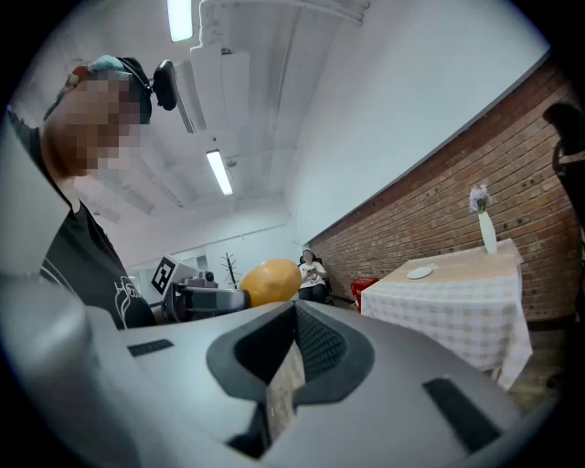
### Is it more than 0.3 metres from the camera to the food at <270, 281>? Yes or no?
no

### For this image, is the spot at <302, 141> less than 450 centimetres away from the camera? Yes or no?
yes

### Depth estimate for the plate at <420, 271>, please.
The depth is 66.3 centimetres.

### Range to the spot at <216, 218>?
The depth is 361.4 centimetres.

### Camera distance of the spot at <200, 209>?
The depth is 359.6 centimetres.

